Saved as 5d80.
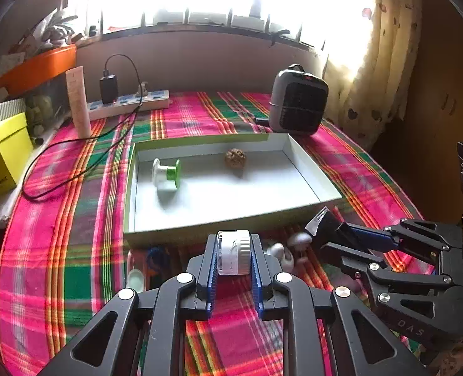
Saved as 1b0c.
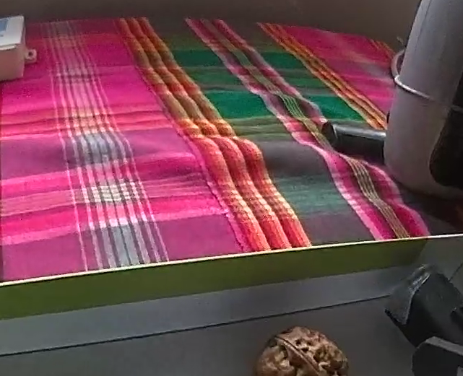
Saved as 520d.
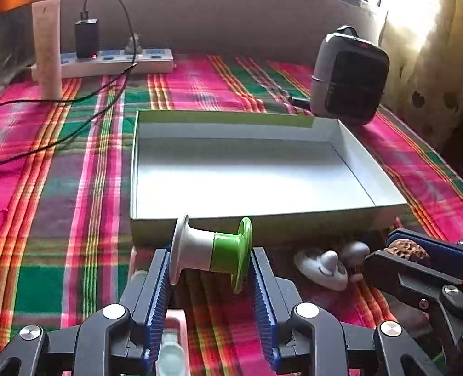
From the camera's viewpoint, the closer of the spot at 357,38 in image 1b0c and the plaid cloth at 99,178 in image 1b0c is the plaid cloth at 99,178 in image 1b0c.
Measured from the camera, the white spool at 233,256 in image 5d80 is 98 millimetres away.
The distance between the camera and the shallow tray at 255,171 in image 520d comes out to 281 millimetres.
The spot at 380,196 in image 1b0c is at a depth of 240 millimetres.
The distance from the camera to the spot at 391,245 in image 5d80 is 115 millimetres.
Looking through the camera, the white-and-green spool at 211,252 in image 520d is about 112 millimetres away.
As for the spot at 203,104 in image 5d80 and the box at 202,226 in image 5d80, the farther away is the spot at 203,104 in image 5d80.
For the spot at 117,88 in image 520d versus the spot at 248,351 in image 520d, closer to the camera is the spot at 248,351 in image 520d.
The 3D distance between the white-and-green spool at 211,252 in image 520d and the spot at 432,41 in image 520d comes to 893 millimetres.
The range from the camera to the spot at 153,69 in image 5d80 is 488 millimetres.
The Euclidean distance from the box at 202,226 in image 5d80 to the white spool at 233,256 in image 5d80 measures 69 millimetres.
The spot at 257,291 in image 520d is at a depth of 95 millimetres.
